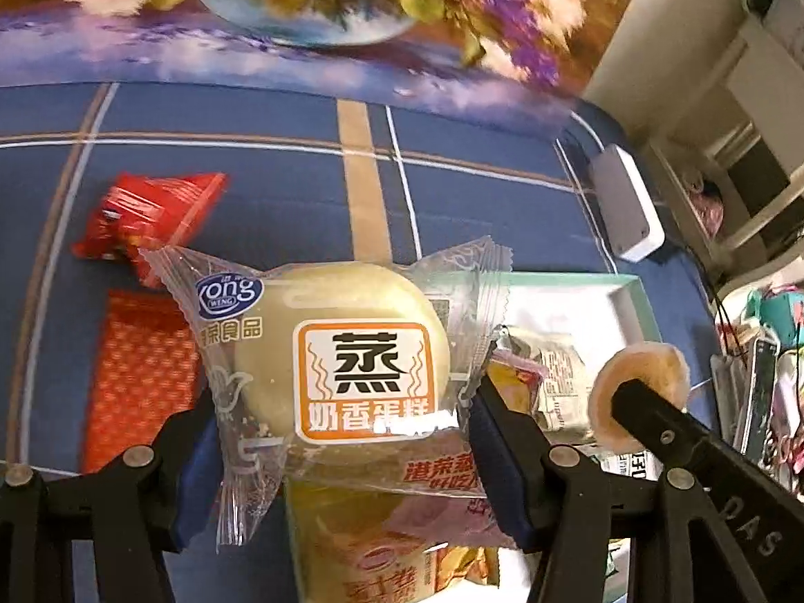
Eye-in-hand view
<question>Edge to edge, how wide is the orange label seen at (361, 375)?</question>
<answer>3.2 cm or so.</answer>
